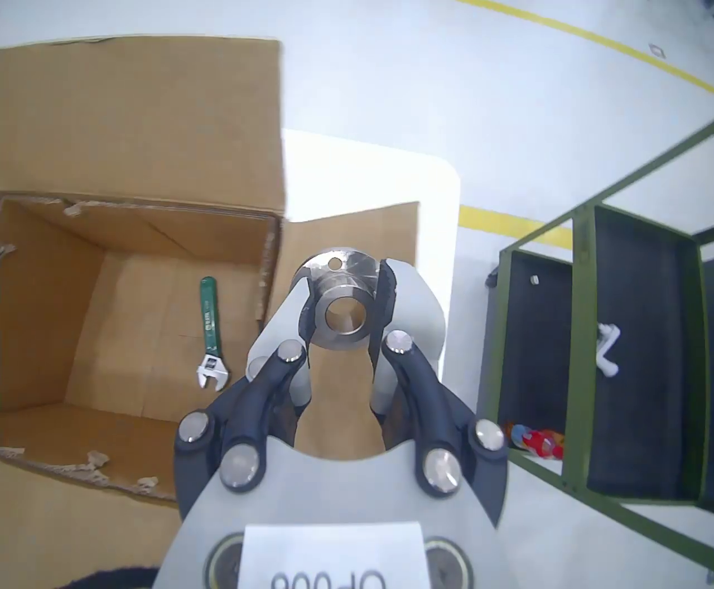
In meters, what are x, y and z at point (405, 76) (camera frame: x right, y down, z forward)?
(0.311, -1.056, 1.258)

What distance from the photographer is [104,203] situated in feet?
0.82

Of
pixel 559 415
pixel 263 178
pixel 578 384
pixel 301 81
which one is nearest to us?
pixel 263 178

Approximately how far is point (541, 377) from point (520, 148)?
1.03 m

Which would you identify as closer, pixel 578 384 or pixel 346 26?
pixel 578 384

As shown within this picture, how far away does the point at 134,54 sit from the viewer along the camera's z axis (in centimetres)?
16.5

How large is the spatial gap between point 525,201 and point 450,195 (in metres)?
0.97

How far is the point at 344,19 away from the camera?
52.23 inches

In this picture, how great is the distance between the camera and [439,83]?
125.7 cm

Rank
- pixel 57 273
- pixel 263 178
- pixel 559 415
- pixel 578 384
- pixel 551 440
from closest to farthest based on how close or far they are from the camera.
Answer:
1. pixel 263 178
2. pixel 57 273
3. pixel 578 384
4. pixel 551 440
5. pixel 559 415

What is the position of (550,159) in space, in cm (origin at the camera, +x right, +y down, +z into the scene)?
(99.2, -61.7, 118.5)

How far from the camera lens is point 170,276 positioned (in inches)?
15.26

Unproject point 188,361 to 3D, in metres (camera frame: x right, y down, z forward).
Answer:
(-0.210, 0.097, 0.362)

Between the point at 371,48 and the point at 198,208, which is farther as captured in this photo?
the point at 371,48

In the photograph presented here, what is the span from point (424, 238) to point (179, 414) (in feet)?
1.39

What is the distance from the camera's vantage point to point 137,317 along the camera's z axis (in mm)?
374

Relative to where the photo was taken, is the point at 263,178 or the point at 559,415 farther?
the point at 559,415

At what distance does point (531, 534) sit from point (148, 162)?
4.693ft

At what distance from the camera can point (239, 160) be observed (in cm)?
20.9

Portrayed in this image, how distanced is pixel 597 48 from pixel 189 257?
253.5 centimetres

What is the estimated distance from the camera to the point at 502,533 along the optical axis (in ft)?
2.80

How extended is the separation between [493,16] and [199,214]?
217.8 cm

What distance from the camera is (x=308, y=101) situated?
3.950 ft
